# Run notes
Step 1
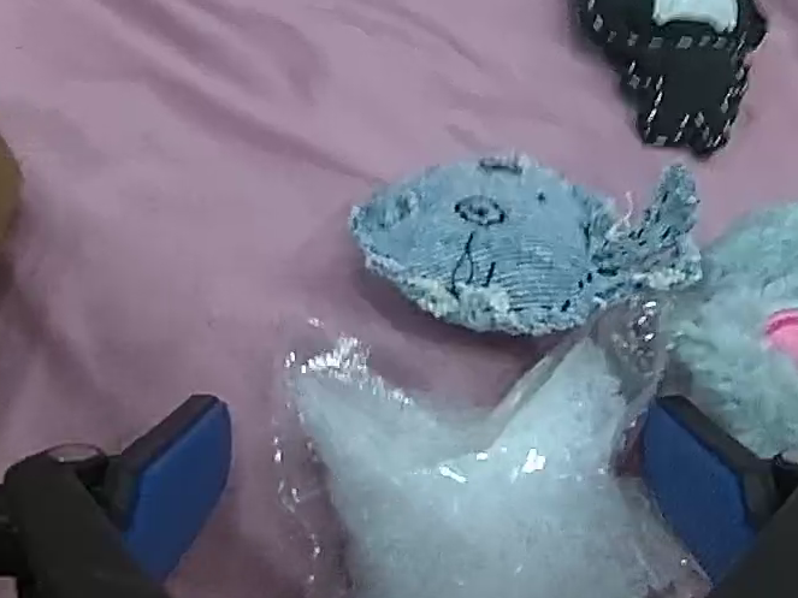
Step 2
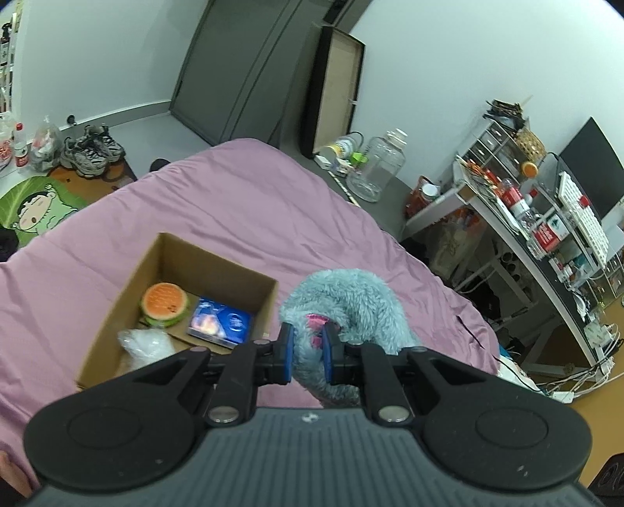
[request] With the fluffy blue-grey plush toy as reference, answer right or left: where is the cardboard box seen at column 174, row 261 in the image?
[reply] left
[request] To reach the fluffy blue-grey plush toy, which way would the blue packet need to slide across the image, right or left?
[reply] right
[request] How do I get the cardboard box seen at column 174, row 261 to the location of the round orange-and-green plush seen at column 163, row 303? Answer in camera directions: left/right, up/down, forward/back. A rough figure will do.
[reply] 0 centimetres left, then 5 centimetres down, then 2 centimetres back
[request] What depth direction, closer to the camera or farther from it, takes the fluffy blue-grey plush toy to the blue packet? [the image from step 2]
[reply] farther
